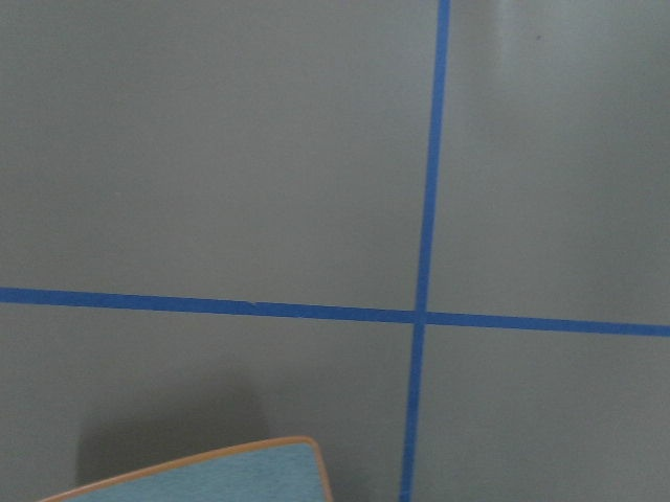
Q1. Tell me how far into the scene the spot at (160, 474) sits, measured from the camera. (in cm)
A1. Approximately 29 cm.

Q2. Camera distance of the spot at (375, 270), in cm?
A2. It's about 39 cm away.

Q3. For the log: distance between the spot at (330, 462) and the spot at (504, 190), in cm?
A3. approx 26 cm

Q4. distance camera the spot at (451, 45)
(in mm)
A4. The depth is 404 mm.

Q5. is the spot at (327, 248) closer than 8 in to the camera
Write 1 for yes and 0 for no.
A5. 0

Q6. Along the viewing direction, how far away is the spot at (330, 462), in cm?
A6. Estimated at 38 cm.

